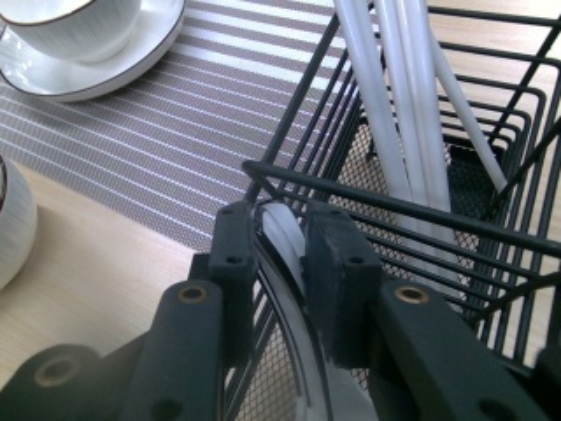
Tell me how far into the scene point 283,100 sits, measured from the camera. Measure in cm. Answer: 29.4
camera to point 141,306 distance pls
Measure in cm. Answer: 23.2
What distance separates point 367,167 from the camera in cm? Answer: 25.9
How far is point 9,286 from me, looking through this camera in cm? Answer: 24.7
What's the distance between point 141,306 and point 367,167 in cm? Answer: 17.1
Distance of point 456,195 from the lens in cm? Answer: 24.2
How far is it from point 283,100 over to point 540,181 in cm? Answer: 17.5
